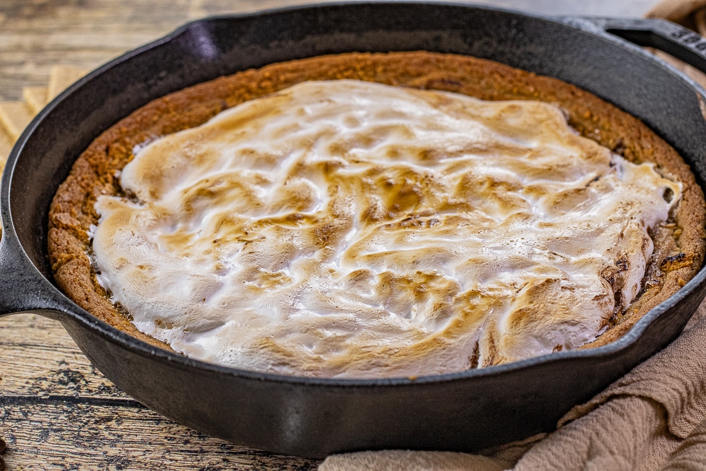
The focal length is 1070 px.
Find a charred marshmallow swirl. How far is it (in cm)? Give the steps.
Position in the image: (377, 232)
Endpoints: (93, 241), (665, 215)
Size in the image = sqrt((665 - 93)^2 + (241 - 215)^2) = 573 px
True size: about 23.0 cm
Distance from the camera = focal length * true size / size in the image = 1070 * 23.0 / 573 = 42.9 cm
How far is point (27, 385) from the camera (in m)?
0.43
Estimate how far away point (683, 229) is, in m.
0.44
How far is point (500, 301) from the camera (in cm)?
39.6
